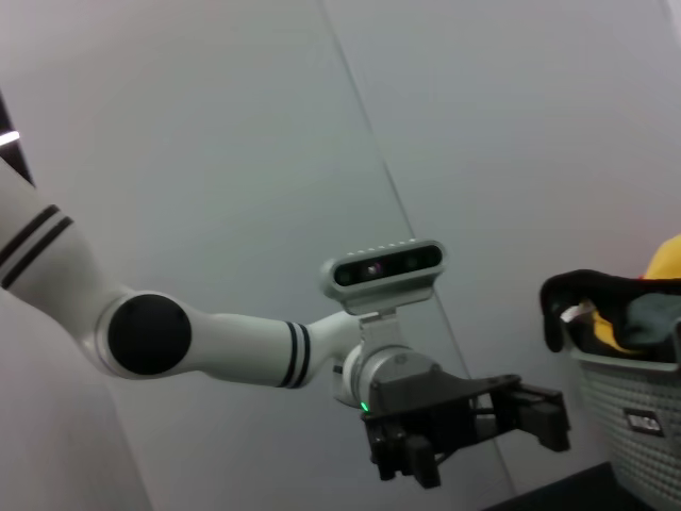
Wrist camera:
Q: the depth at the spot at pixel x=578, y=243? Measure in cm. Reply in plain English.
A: The range from the camera to the spot at pixel x=578, y=243 is 75.7 cm.
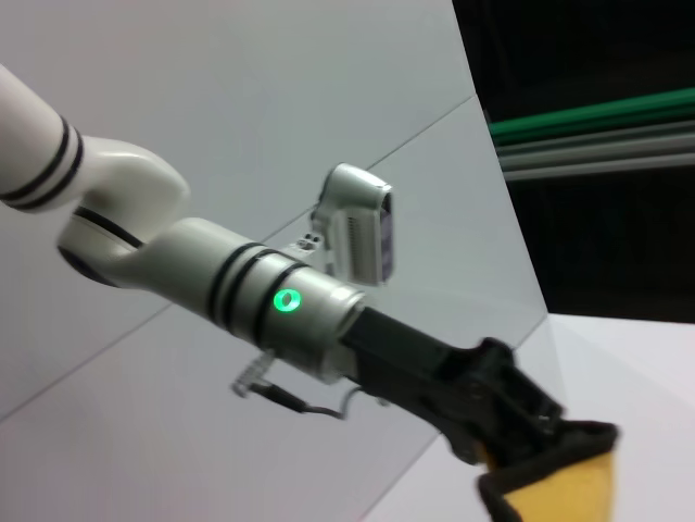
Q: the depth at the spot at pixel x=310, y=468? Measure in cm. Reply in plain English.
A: The range from the camera to the spot at pixel x=310, y=468 is 79.3 cm.
